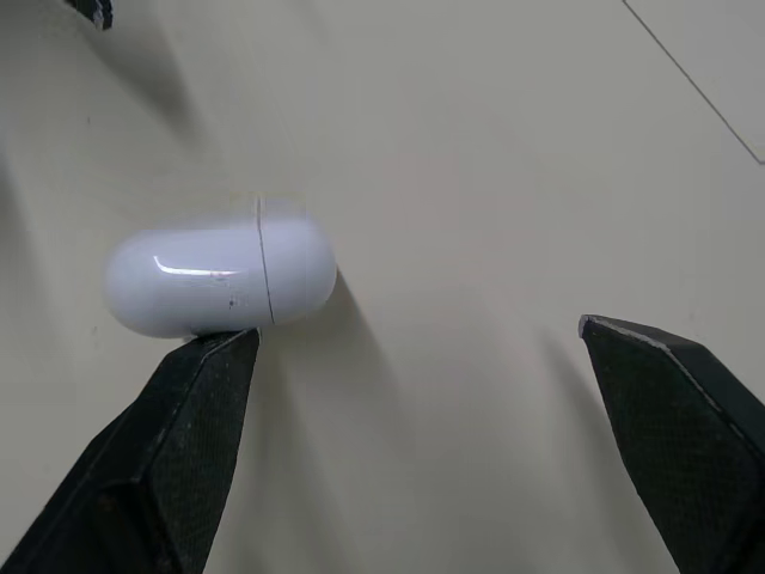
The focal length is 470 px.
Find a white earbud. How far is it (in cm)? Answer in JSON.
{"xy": [261, 272], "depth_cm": 8.8}
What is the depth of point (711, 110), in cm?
18.7
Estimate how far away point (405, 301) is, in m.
0.126
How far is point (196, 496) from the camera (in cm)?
6.7
